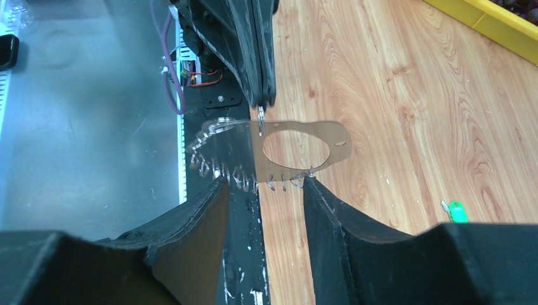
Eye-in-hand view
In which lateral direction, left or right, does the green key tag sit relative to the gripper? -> right
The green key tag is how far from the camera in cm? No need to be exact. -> 42 cm
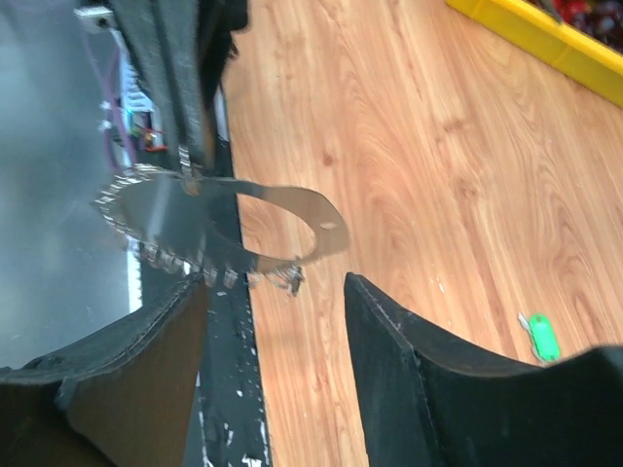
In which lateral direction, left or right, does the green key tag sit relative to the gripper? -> right
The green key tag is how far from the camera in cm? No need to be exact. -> 45 cm
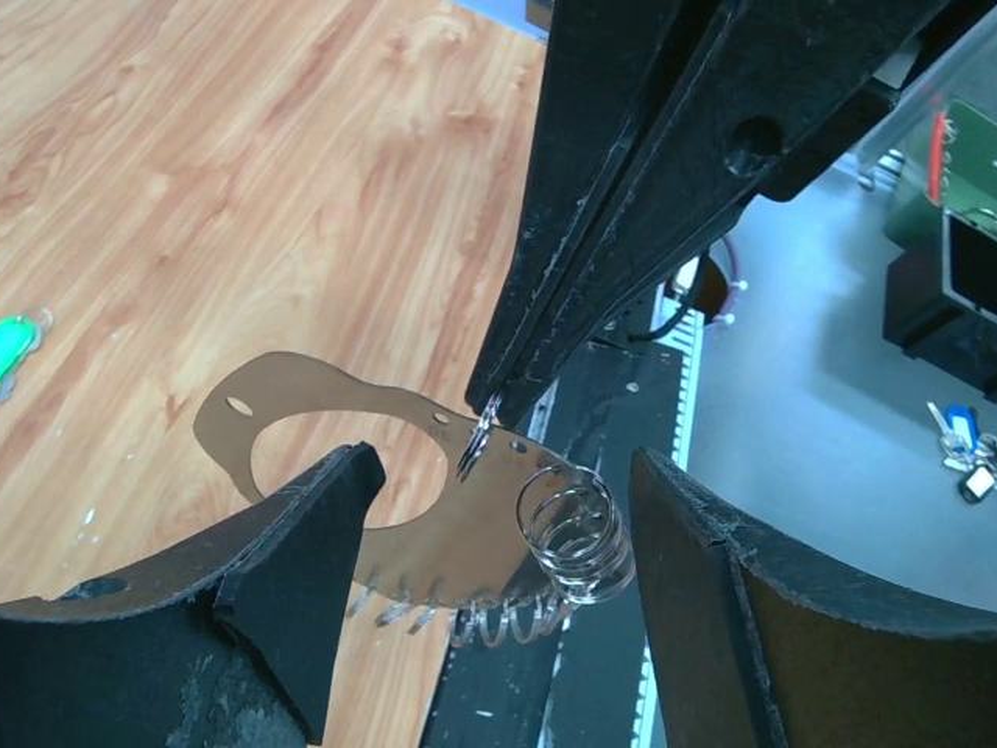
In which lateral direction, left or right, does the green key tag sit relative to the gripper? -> left
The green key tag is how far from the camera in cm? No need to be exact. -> 39 cm
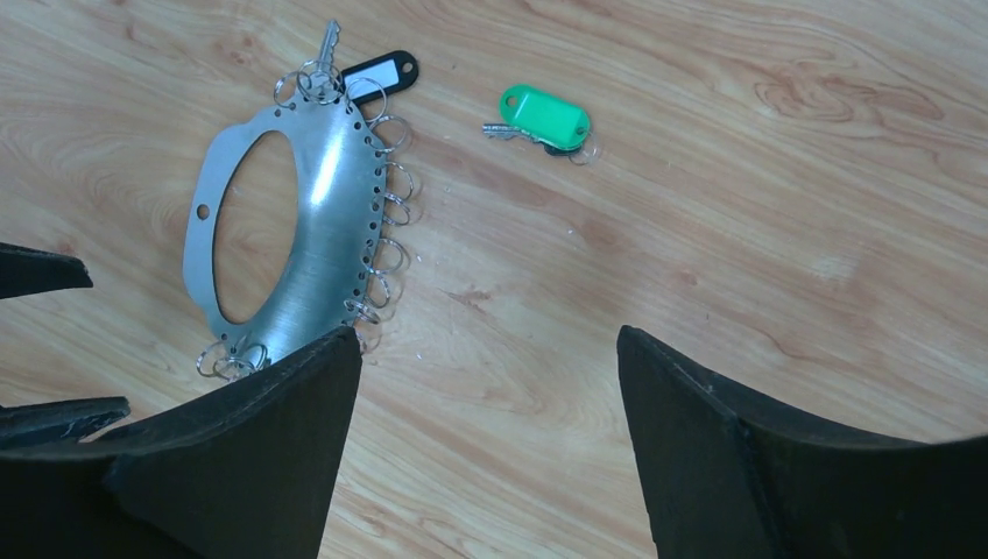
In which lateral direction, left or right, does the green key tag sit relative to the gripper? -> right
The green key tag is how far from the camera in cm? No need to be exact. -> 25 cm
